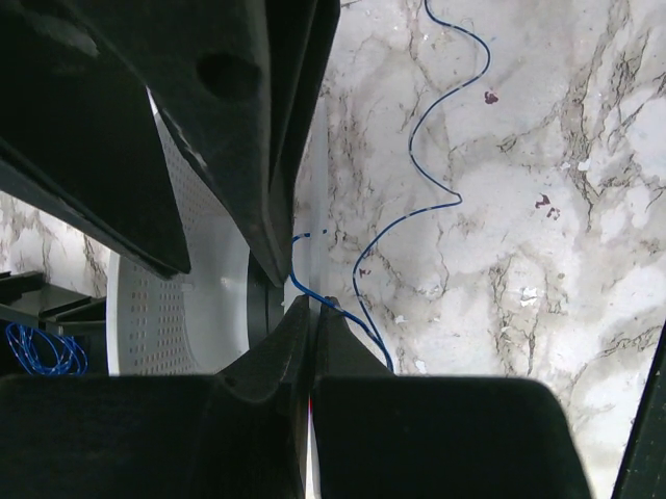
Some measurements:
How far away from the viewer does the surface at (x=484, y=280) sit? In cm, please. Answer in JSON.
Answer: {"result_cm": 29.8}
What's the as-the-crow-flies distance from the surface at (x=484, y=280) to the surface at (x=478, y=332)? In cm, please. Answer in JSON.
Answer: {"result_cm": 4.0}
Check: the surface at (x=478, y=332) nearer than 10 cm to camera? Answer in JSON.
Answer: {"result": false}
